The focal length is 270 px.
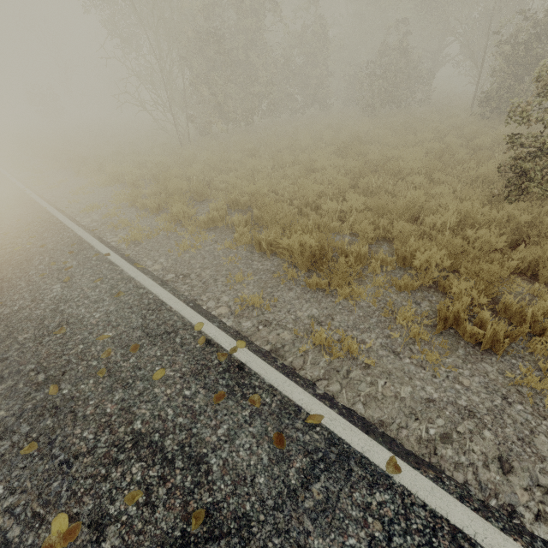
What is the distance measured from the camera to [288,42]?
17688mm

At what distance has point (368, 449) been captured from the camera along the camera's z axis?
2.28 metres

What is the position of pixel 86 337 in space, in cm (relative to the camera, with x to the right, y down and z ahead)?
(-242, 83, 355)

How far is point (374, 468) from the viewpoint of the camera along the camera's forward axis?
2.16m

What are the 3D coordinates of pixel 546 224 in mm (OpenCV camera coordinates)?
(4697, -848, 4719)

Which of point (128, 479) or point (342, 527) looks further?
point (128, 479)

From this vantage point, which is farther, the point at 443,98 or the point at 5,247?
the point at 443,98

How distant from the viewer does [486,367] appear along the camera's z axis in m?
2.95

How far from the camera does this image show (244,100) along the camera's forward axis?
1639cm

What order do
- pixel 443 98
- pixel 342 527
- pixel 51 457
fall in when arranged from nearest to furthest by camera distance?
1. pixel 342 527
2. pixel 51 457
3. pixel 443 98

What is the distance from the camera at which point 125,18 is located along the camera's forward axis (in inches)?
686

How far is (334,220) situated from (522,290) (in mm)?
3387

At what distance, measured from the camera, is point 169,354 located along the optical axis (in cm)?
325

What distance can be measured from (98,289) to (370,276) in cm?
442

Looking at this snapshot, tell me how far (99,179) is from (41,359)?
10030 mm

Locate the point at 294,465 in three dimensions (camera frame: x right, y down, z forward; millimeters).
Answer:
(169, 1541, 2207)

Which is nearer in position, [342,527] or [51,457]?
[342,527]

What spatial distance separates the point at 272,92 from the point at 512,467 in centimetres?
1818

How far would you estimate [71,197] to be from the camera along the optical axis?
31.4ft

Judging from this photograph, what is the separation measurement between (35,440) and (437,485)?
3428mm

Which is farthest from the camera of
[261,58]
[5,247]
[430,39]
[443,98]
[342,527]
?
[430,39]

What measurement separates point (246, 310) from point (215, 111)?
1447cm

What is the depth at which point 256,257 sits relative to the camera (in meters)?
5.22
